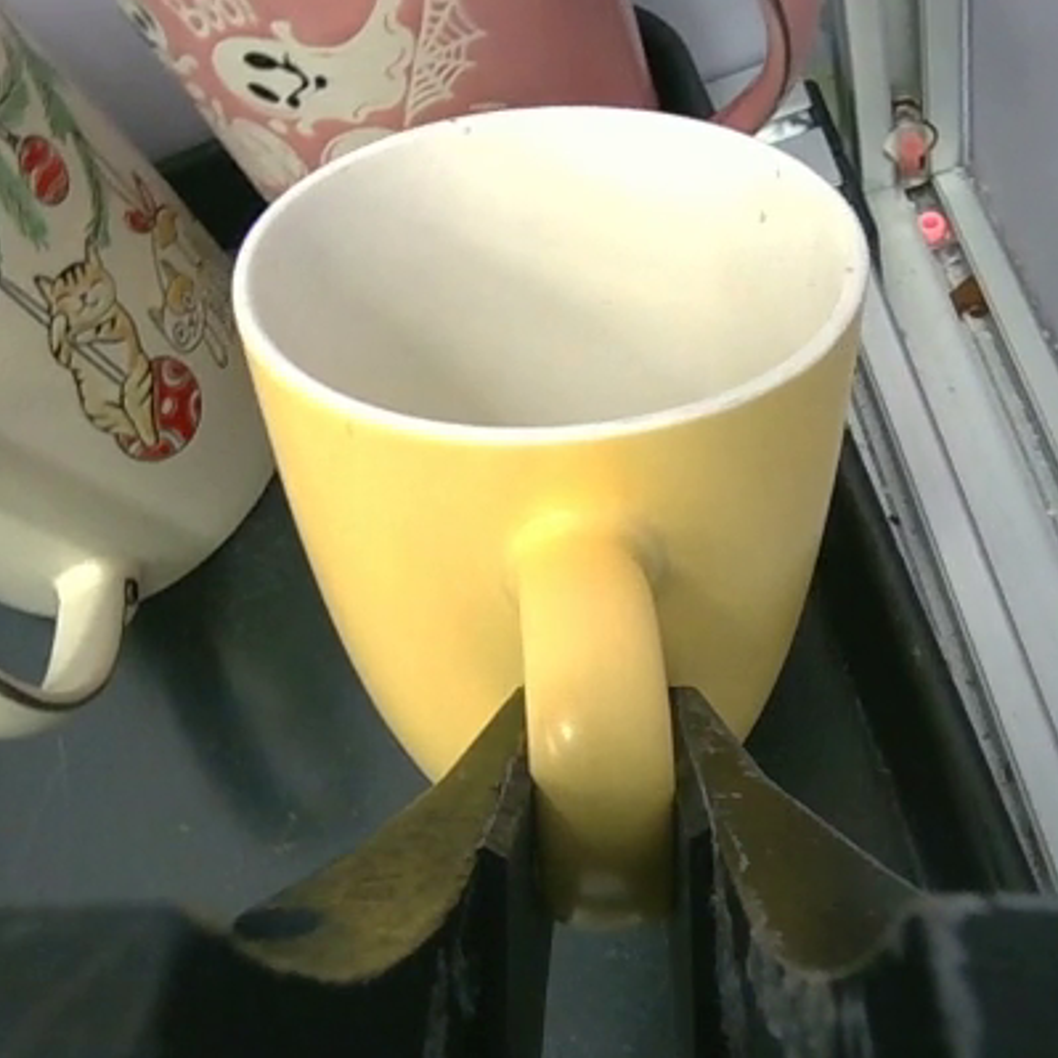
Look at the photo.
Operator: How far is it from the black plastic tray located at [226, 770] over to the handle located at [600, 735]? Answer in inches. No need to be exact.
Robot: That's roughly 6 in.
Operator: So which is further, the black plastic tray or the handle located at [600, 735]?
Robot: The black plastic tray, by depth.
